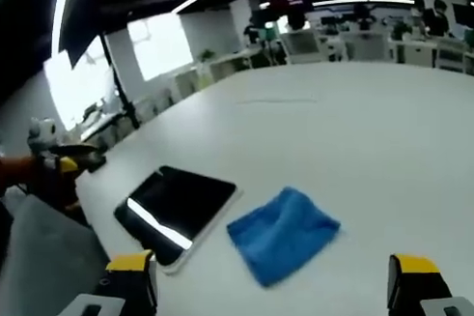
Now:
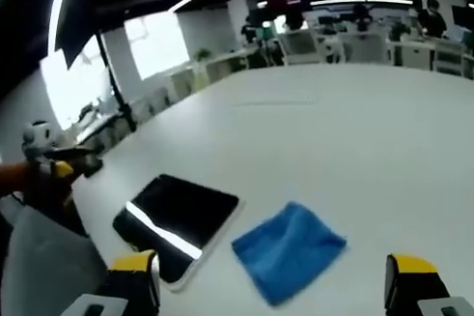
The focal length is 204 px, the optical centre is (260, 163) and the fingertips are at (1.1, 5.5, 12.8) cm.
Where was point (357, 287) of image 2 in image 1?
[353, 273]
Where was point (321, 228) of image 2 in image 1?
[316, 212]
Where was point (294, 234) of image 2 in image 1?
[289, 218]
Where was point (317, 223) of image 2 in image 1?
[312, 208]
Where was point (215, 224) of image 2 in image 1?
[212, 211]
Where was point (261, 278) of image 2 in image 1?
[253, 260]
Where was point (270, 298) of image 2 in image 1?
[263, 279]
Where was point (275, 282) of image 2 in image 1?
[268, 264]
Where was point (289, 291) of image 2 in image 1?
[282, 273]
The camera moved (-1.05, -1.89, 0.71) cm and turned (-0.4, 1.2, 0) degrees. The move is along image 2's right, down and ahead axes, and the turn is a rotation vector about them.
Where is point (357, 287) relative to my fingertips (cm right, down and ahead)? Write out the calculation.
In image 1: (353, 273)
Lens distortion: too large to triangulate
Depth by eye ~ 15.3 cm
Right of the camera ~ 9.3 cm
Down from the camera ~ 11.8 cm
From the fingertips = (right, down, depth) - fingertips = (9.3, 11.8, 15.3) - (1.1, 5.5, 12.8) = (8.2, 6.3, 2.5) cm
Would closing now pinch that exact spot? no
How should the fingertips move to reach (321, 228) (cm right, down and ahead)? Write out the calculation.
In image 1: (316, 212)
Lens distortion: too large to triangulate
Depth by eye ~ 20.7 cm
Right of the camera ~ 6.7 cm
Down from the camera ~ 7.0 cm
From the fingertips = (right, down, depth) - fingertips = (6.7, 7.0, 20.7) - (1.1, 5.5, 12.8) = (5.6, 1.5, 7.9) cm
Would closing now pinch that exact spot? no
